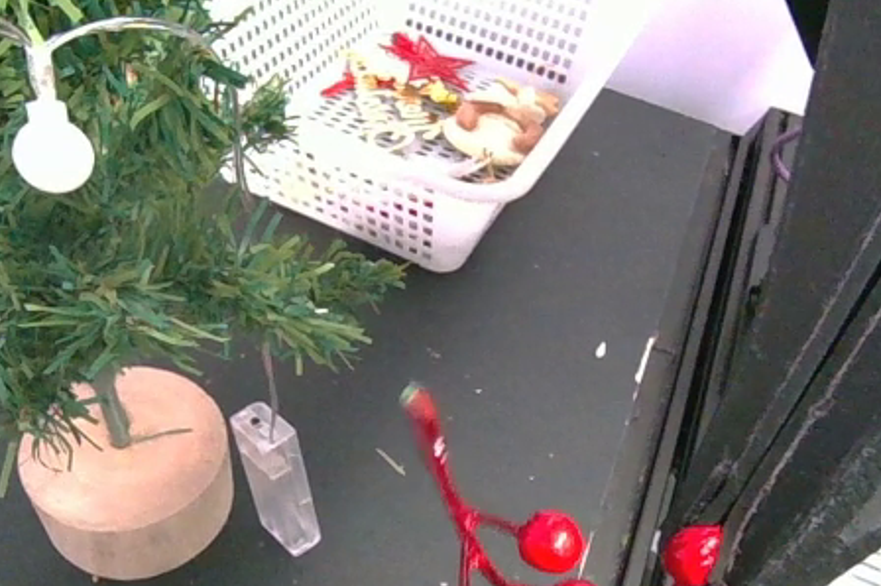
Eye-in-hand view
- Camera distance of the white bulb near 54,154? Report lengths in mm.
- Roughly 158 millimeters
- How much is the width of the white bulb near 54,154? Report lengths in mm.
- Roughly 14 millimeters
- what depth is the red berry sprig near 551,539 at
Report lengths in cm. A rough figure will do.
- Roughly 10 centimeters
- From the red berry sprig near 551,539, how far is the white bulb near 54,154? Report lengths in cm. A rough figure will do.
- Roughly 13 centimeters
